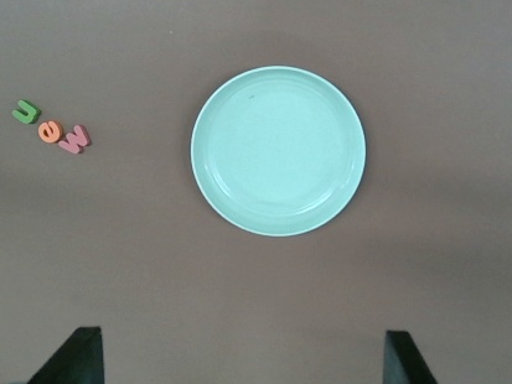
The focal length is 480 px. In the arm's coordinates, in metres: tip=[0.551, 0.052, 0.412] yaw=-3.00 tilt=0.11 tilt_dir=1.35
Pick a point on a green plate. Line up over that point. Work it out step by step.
Green plate: pixel (277, 151)
Spot straight below the gripper: (280, 142)
Error right in the picture ≈ -0.004 m
Error up in the picture ≈ -0.012 m
Picture right, in the arm's axes = (cos(yaw), sin(yaw)) = (cos(-3.00), sin(-3.00)) = (-0.990, -0.141)
Picture up, in the arm's axes = (-sin(yaw), cos(yaw)) = (0.141, -0.990)
Move = error right * picture right + error up * picture up = -0.004 * (-0.990, -0.141) + (-0.012) * (0.141, -0.990) = (0.002, 0.012) m
Target = tip + move = (0.551, 0.052) + (0.002, 0.012) = (0.553, 0.064) m
Distance to move = sqrt(0.002^2 + 0.012^2) = 0.012 m
Lined up to begin with (within 0.02 m)? 0.012 < 0.02, so yes
